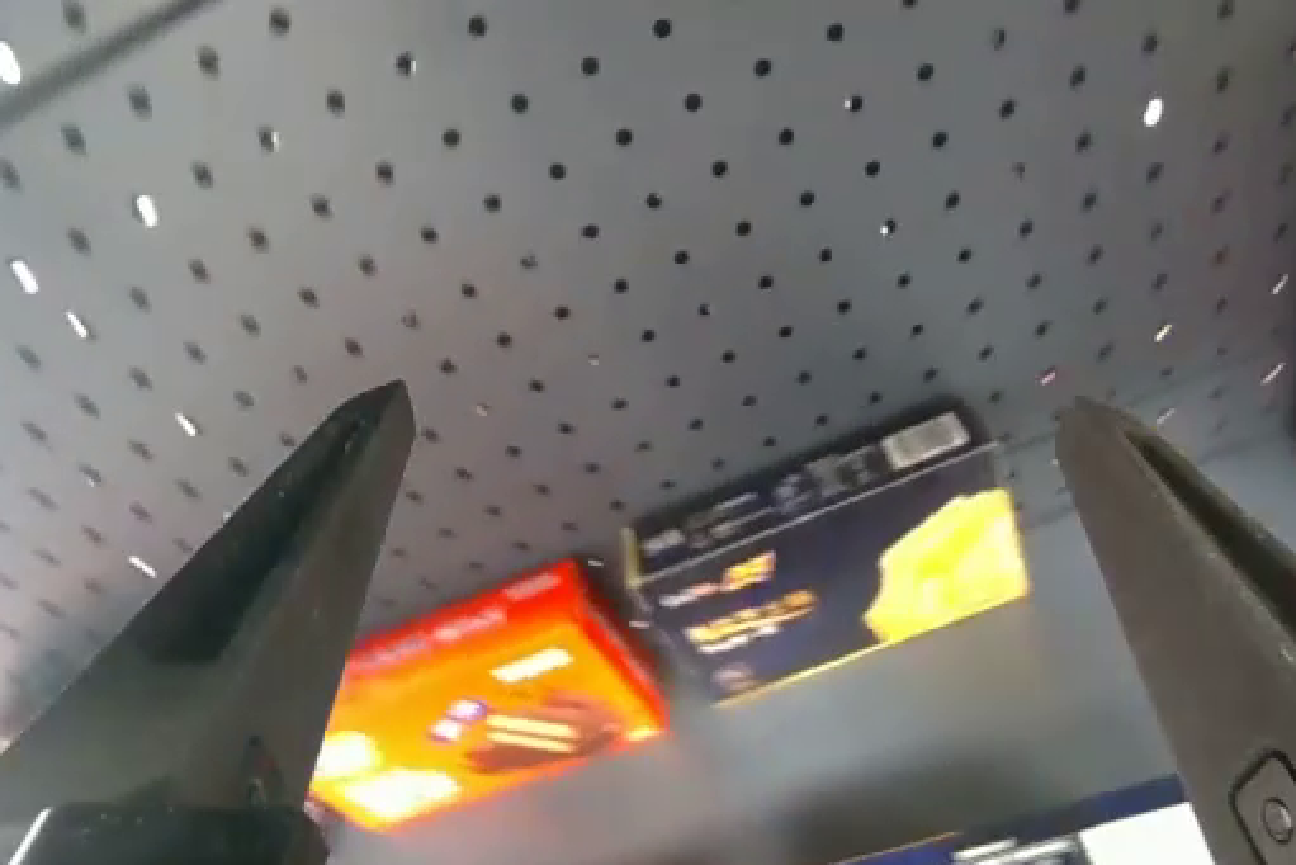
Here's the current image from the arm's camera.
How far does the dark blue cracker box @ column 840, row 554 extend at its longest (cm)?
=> 16.3
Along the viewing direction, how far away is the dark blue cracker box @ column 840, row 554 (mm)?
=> 353
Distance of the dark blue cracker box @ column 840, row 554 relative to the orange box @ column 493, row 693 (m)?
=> 0.172
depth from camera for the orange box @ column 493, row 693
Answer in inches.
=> 15.1
